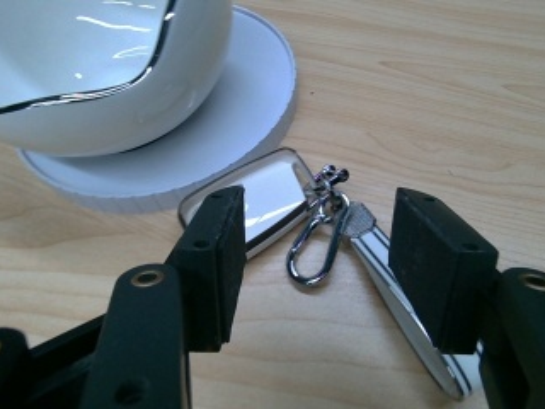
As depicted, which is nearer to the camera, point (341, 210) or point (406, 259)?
point (406, 259)

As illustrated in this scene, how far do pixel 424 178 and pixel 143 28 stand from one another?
0.568 feet

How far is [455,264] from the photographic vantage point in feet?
0.235

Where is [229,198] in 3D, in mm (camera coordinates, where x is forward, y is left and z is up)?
(97, 11, 2)

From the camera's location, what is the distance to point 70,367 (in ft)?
0.217

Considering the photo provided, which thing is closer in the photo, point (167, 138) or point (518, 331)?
point (518, 331)

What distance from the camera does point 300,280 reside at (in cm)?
16.1

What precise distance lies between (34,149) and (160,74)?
65 mm

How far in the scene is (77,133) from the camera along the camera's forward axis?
0.147 m

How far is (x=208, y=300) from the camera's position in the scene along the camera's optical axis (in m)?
0.076

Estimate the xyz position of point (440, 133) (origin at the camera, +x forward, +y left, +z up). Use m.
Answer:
(0.202, -0.094, 0.039)

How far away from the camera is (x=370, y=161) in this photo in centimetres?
19.7

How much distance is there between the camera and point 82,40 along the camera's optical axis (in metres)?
0.211

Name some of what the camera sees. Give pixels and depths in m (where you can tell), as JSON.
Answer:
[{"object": "small carabiner", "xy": [314, 247], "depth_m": 0.173}, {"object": "glossy white bowl-shaped shell", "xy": [82, 69], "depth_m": 0.215}, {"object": "shiny rectangular tag", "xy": [269, 200], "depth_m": 0.177}, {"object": "long silvery key", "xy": [392, 285]}]

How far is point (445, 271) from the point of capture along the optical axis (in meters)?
0.075

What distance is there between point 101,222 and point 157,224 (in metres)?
0.030

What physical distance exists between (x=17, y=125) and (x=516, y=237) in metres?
0.214

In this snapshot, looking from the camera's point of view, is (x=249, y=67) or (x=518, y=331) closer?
(x=518, y=331)
